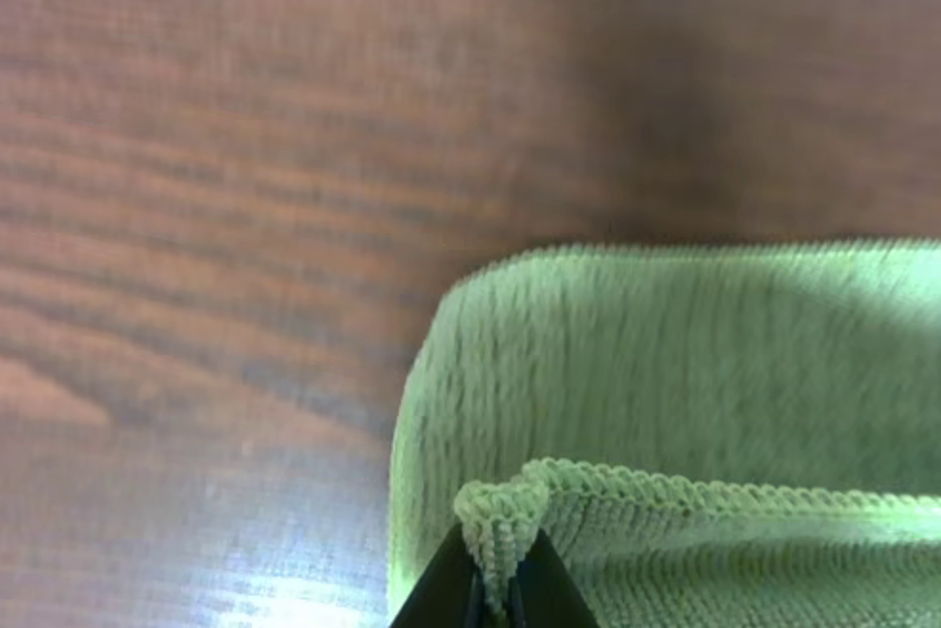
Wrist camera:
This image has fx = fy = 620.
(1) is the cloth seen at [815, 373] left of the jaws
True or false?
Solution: False
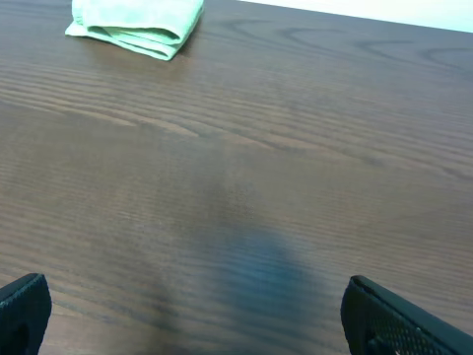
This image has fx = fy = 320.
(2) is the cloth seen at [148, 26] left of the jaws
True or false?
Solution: True
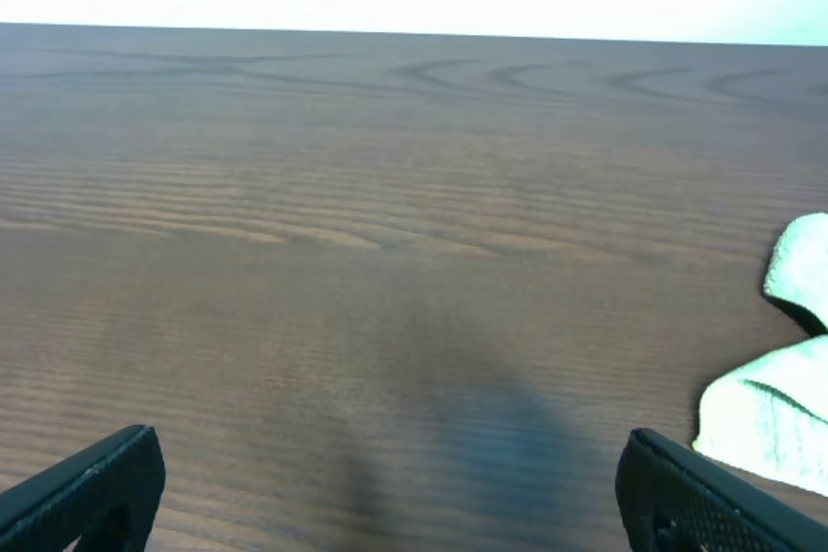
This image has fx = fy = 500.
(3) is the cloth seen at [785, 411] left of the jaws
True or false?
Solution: False
